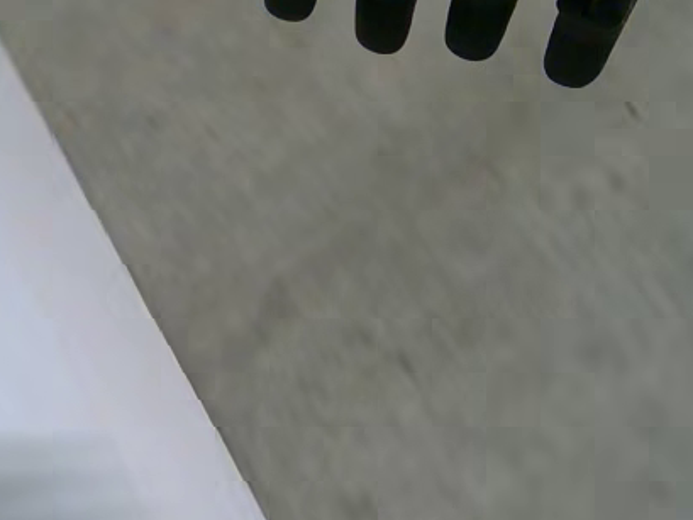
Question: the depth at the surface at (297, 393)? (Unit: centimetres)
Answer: 55.9cm

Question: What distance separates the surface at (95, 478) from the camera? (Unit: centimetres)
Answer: 35.5cm

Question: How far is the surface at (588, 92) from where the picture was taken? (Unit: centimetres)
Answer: 55.9cm

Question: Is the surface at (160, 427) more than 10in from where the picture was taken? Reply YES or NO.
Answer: YES

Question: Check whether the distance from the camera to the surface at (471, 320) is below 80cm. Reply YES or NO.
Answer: YES

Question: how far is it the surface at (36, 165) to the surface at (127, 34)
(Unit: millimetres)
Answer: 189mm

